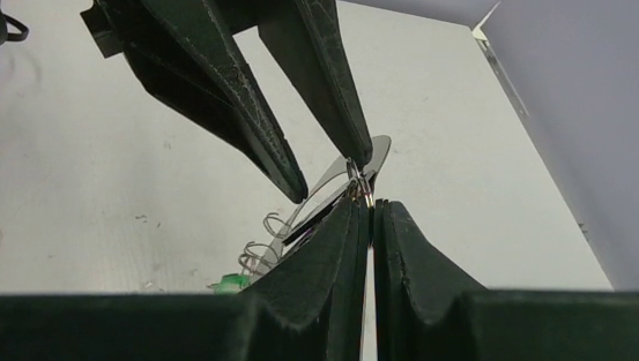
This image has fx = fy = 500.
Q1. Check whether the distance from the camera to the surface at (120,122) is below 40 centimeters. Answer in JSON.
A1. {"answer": false}

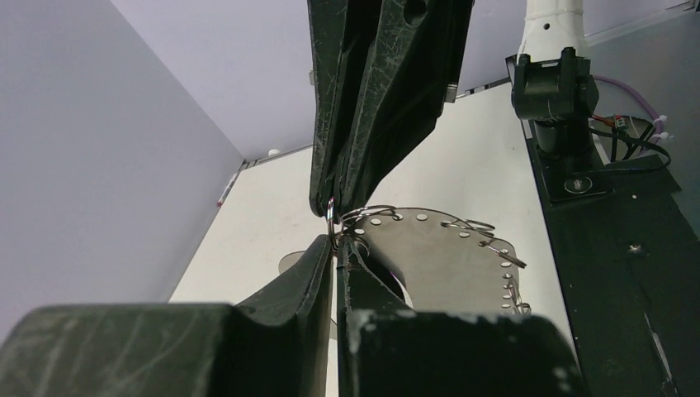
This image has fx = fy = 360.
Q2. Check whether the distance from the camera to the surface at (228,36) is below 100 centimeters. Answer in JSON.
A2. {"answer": true}

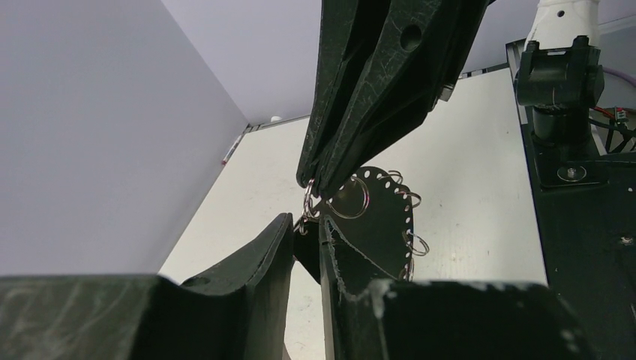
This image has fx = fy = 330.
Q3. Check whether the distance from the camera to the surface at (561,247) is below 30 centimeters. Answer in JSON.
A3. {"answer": false}

